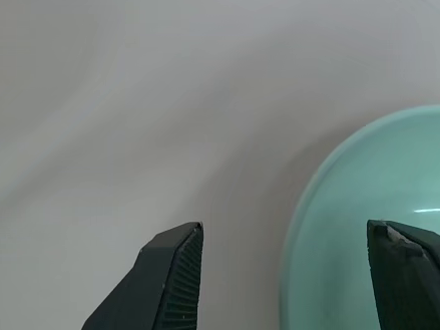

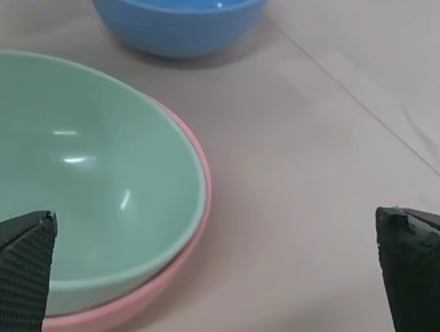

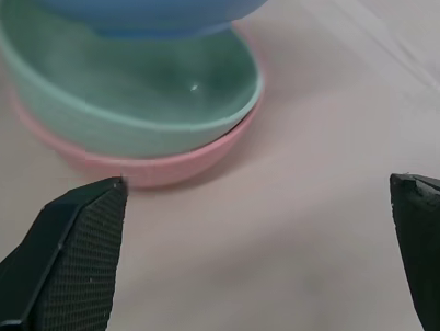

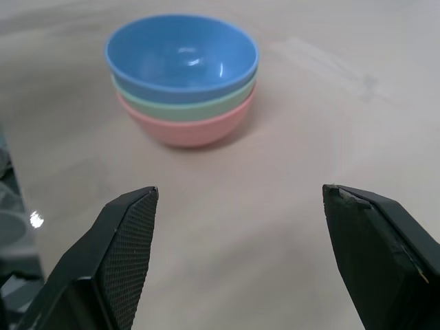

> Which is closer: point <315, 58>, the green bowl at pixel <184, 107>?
The green bowl at pixel <184, 107>.
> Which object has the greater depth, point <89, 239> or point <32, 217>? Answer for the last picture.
Point <32, 217>.
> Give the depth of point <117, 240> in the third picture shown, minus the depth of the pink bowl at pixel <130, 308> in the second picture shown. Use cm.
-9.7 cm.
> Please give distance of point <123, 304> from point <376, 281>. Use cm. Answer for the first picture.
6.2 cm.
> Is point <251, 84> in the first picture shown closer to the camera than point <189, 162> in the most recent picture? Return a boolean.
True
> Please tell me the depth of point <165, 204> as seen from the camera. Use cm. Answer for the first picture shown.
17.8 cm.
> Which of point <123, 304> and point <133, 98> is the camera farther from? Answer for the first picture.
Point <133, 98>.
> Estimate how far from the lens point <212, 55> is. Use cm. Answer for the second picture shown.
39.0 cm.
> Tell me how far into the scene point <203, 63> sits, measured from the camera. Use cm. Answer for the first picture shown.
21.0 cm.
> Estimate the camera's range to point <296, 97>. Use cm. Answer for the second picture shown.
37.5 cm.
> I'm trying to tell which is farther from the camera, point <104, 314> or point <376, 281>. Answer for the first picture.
Point <376, 281>.
